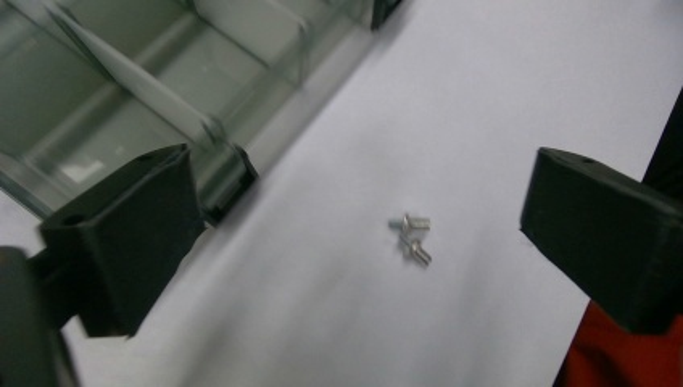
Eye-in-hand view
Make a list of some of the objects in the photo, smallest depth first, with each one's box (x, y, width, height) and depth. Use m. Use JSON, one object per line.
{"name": "small silver screw", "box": [399, 234, 33, 32], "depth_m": 0.148}
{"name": "small silver screw", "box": [390, 213, 40, 21], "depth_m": 0.149}

